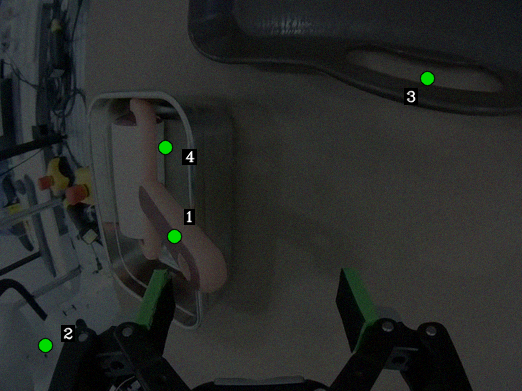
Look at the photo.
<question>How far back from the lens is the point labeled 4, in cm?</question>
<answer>24.9 cm</answer>
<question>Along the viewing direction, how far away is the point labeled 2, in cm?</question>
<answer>46.8 cm</answer>
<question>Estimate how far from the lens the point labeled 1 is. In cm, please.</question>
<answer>15.2 cm</answer>
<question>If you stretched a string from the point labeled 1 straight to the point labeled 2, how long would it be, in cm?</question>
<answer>61.0 cm</answer>
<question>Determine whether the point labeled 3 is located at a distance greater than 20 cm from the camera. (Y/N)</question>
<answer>N</answer>
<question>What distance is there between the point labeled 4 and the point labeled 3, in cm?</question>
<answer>21.0 cm</answer>
